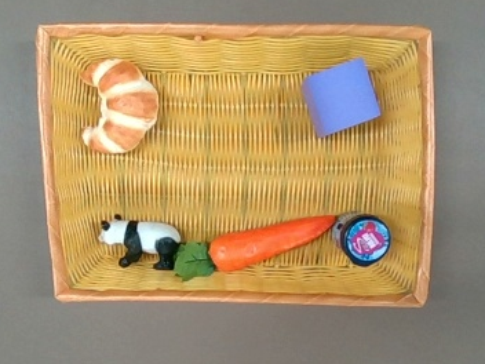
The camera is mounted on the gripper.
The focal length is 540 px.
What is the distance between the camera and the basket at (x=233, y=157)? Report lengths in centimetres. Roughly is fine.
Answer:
60
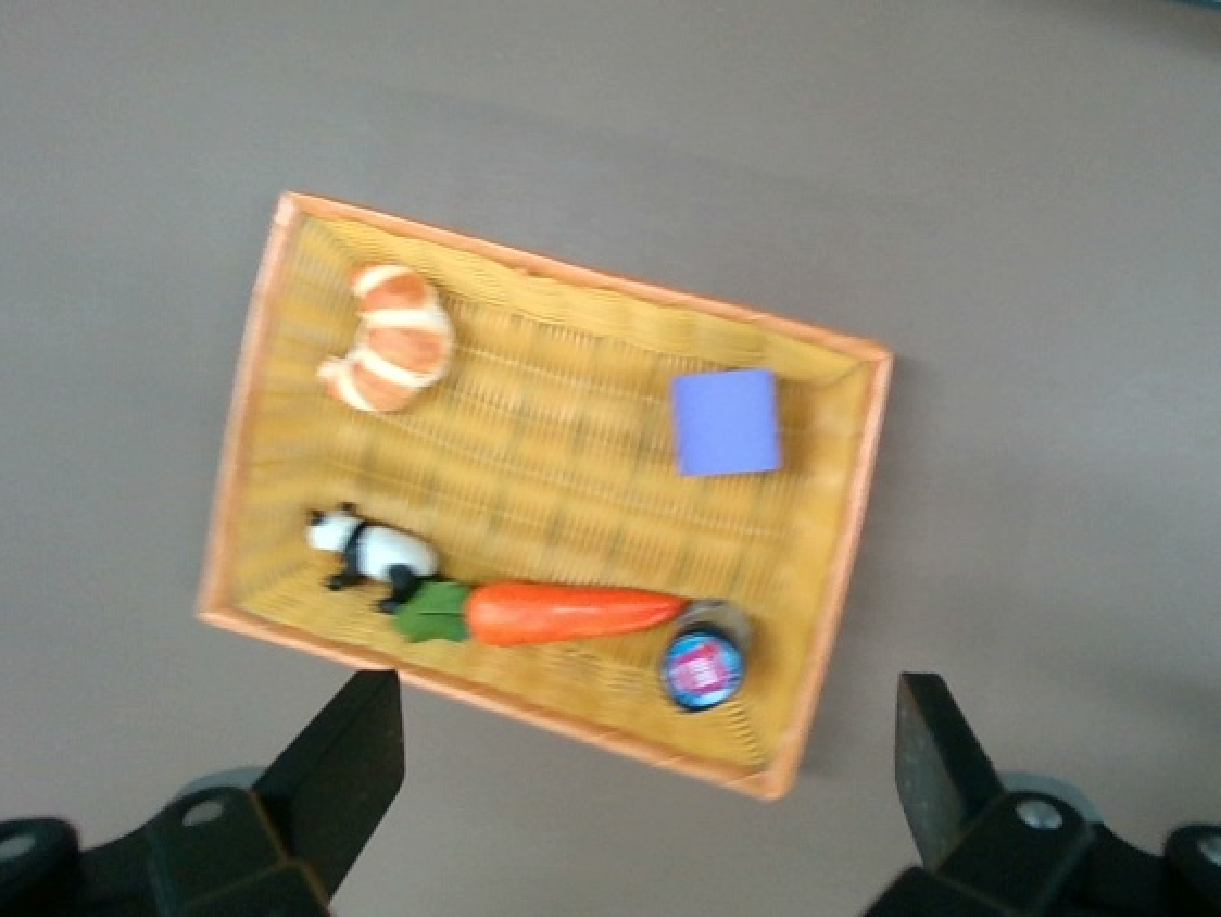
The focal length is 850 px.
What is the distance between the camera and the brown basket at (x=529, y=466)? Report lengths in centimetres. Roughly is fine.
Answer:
58
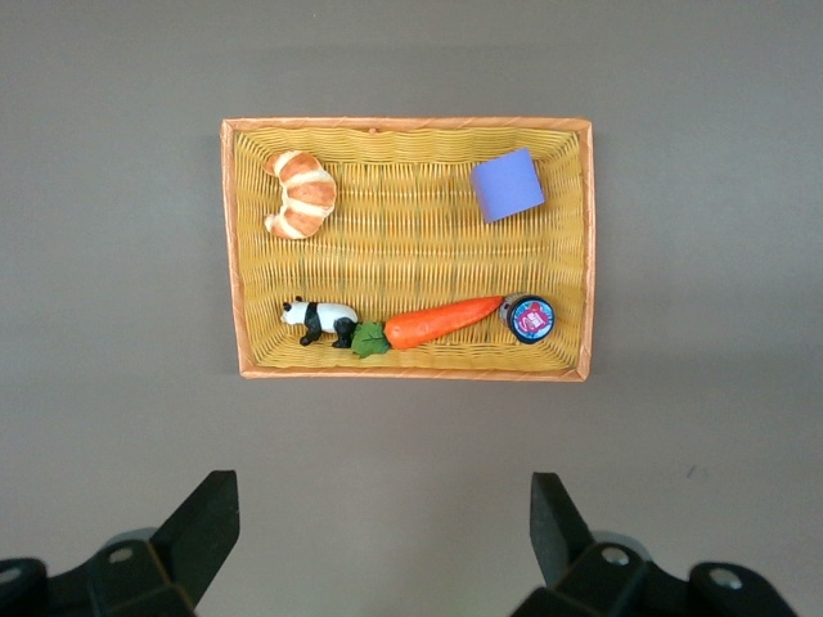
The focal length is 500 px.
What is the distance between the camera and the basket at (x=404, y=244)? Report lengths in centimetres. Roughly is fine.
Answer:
60
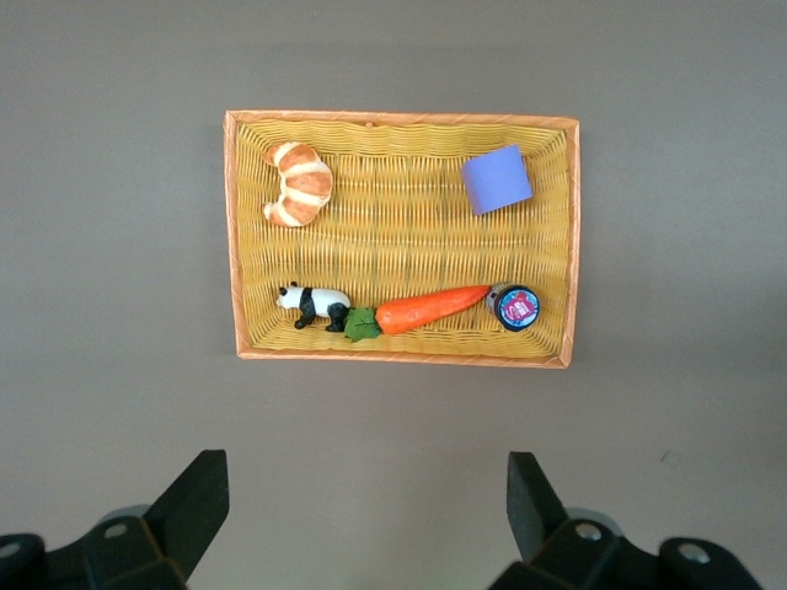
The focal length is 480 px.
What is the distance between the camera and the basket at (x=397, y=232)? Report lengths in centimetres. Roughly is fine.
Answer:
60
